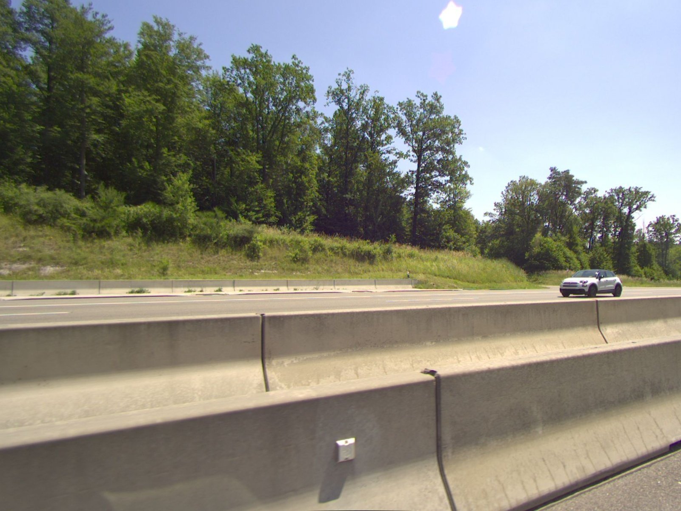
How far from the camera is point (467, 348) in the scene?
18.5 feet

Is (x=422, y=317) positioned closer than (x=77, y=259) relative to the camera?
Yes

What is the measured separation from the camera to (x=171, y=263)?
2801cm

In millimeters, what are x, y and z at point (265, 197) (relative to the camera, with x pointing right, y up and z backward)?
(-7833, 5837, -44789)

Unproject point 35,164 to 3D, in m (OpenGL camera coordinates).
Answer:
(-32.88, 9.44, -47.28)

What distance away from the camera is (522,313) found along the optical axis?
6.30 m

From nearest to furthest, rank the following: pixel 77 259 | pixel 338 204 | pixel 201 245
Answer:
pixel 77 259 → pixel 201 245 → pixel 338 204

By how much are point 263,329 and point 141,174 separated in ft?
132

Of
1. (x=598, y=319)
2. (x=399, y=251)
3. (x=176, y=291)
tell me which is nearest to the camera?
(x=598, y=319)

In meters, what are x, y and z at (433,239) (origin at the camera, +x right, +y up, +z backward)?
(12.55, 2.10, -55.69)

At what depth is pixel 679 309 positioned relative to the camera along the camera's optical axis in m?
8.65

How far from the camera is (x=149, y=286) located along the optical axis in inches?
939

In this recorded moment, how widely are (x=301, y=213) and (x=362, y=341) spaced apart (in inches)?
1681

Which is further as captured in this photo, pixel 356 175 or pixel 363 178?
pixel 356 175

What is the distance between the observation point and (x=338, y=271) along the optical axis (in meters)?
30.2

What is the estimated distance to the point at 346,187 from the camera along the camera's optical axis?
173 feet

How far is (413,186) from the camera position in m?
54.5

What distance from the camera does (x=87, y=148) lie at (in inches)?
1881

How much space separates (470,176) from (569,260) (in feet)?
107

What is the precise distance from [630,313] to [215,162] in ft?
167

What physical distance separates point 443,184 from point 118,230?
141ft

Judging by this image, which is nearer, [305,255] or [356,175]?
[305,255]

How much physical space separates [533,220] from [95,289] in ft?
243
